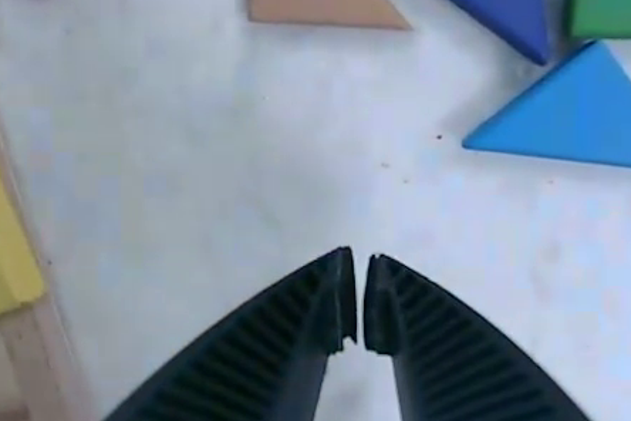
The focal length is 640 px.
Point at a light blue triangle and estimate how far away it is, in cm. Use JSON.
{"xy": [584, 114], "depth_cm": 13.1}
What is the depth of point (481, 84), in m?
0.139
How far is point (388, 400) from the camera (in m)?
0.156
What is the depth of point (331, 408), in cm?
15.8
